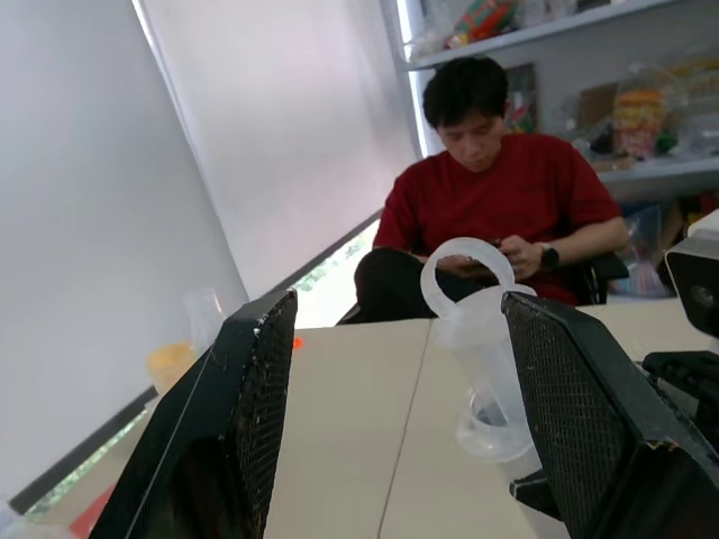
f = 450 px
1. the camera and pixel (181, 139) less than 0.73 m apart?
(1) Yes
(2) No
2
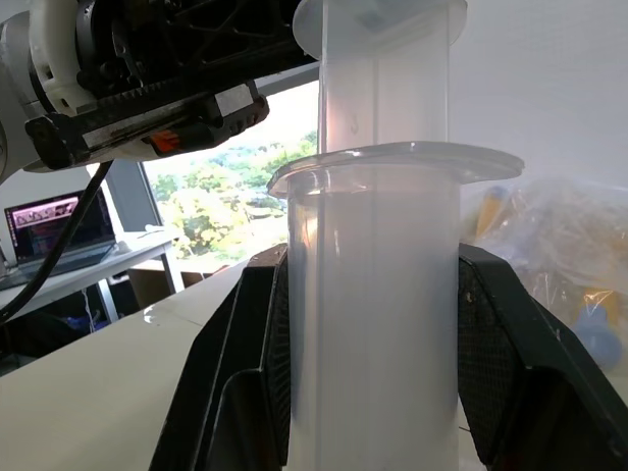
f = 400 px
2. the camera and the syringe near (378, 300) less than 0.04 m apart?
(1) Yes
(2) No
2
